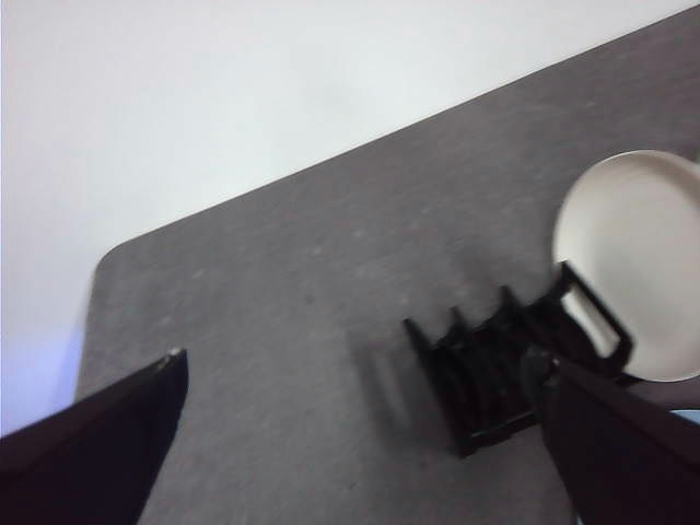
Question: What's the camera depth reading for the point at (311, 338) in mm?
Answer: 625mm.

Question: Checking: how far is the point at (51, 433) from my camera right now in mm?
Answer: 86mm.

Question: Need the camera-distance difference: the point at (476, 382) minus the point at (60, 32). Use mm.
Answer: -125mm.

